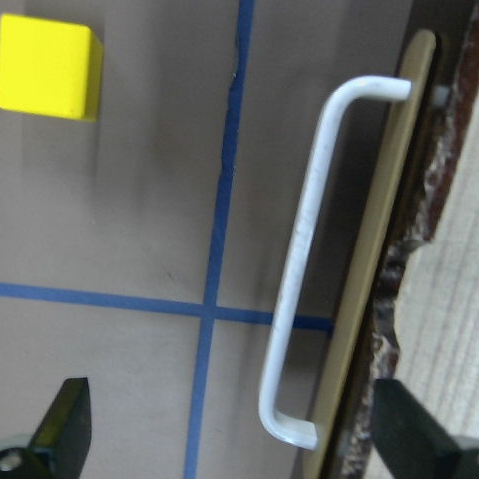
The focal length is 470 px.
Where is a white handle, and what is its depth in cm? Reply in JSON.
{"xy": [294, 431], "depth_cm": 22.0}
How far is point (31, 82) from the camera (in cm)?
25.2
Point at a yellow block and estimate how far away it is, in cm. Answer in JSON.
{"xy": [48, 75], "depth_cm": 25.2}
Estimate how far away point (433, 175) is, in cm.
16.0
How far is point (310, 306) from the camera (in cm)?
34.7
